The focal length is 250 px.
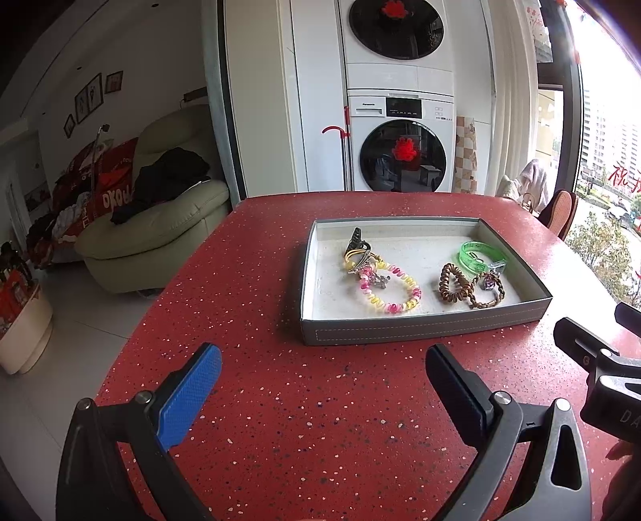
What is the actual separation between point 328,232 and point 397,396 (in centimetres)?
26.9

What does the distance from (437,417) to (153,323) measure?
0.342m

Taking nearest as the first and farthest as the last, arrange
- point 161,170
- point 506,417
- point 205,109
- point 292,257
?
point 506,417
point 292,257
point 161,170
point 205,109

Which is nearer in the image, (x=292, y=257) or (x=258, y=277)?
(x=258, y=277)

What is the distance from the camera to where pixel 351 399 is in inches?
7.22

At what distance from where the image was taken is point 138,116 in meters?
1.469

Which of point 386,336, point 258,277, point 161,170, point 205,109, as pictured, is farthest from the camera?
point 205,109

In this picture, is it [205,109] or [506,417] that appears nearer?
[506,417]

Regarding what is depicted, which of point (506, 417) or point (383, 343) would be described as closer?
point (506, 417)

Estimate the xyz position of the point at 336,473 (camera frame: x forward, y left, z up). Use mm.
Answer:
(133, -10, -141)

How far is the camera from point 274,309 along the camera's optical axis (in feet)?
0.914

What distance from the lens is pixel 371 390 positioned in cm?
18.8

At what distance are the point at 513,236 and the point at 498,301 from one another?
23.9 centimetres

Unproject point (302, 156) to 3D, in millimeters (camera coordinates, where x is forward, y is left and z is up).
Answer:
(1229, 110, 635)

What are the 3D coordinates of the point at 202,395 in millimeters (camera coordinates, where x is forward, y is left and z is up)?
(85, 50, -51)

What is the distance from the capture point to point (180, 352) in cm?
23.5

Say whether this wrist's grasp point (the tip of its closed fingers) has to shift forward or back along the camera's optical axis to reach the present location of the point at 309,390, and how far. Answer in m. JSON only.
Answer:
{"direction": "forward", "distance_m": 0.063}

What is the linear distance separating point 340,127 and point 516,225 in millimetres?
904

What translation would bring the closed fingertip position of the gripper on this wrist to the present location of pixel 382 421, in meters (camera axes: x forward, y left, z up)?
(0.033, -0.047, -0.080)

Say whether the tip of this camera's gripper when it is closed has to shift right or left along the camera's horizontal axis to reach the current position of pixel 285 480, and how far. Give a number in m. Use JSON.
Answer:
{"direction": "left", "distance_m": 0.027}

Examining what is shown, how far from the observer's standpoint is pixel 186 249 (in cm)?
96.2

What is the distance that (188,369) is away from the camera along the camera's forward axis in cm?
8.2

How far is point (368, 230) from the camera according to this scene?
0.380 meters

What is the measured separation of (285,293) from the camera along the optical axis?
0.299 metres

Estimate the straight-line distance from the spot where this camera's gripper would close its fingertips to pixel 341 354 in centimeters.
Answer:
10.2

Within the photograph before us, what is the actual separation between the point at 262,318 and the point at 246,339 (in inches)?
1.29

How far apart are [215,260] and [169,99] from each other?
214.7cm
